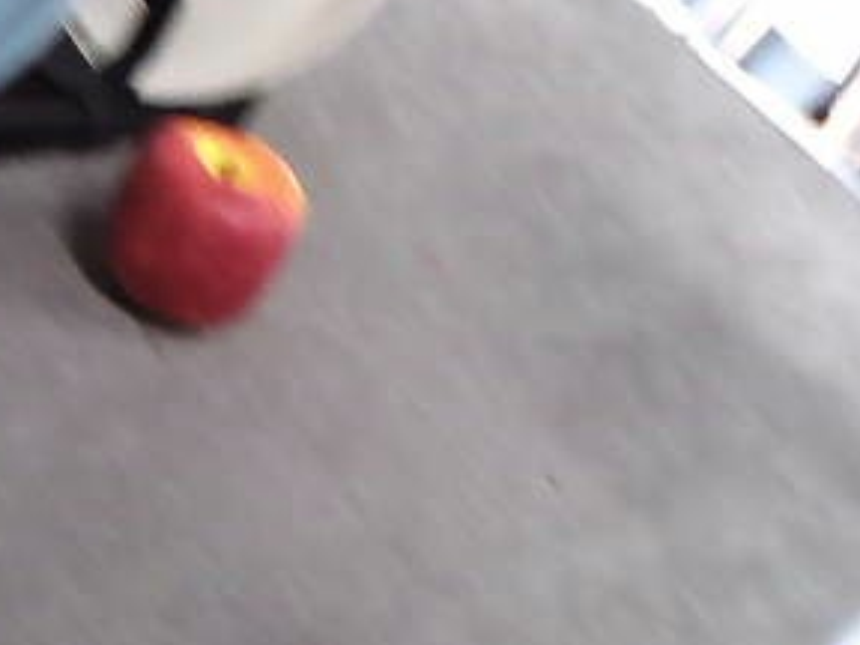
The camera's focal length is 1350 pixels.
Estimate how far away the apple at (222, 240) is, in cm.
48.4
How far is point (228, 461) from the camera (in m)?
0.482
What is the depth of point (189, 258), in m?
0.478
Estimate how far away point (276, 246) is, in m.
0.489
